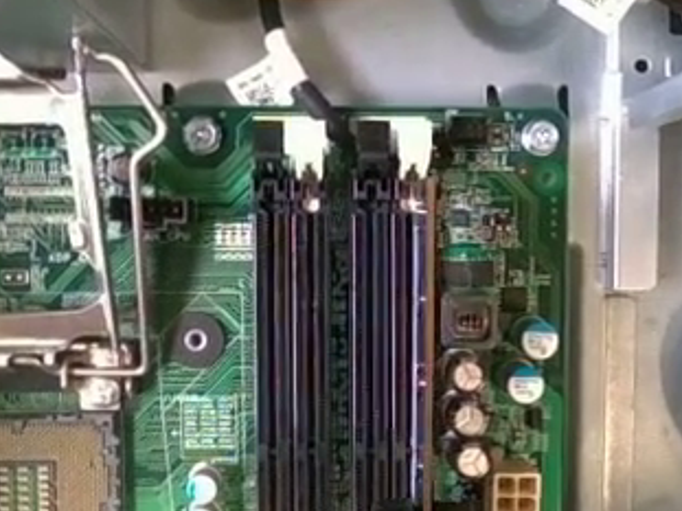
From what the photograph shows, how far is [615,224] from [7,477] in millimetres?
143

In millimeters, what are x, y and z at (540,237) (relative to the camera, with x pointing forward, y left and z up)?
(188, -43, 4)

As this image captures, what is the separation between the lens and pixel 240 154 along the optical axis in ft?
0.608

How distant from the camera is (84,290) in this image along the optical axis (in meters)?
0.184

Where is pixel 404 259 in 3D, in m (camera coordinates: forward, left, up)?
(0.179, -0.013, -0.001)

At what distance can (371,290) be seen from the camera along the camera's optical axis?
180mm

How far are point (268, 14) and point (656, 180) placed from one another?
9.2 cm

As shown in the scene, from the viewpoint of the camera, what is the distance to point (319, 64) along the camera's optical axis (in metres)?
0.195

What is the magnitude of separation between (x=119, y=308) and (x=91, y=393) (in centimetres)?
2.0

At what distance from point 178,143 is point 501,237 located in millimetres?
71

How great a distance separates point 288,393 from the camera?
18.2 centimetres

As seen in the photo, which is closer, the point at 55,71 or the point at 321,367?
the point at 55,71

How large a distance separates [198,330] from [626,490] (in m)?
0.107

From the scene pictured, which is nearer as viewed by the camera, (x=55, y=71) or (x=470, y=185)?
(x=55, y=71)

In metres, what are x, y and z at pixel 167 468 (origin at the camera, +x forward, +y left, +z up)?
(0.186, 0.037, -0.046)

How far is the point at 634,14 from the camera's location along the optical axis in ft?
0.627

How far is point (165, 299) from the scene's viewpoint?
18.6 cm

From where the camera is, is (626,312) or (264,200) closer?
(264,200)

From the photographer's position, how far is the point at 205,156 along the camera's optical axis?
18.5 centimetres

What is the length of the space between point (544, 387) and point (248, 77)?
0.093 metres

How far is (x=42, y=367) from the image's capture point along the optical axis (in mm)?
180
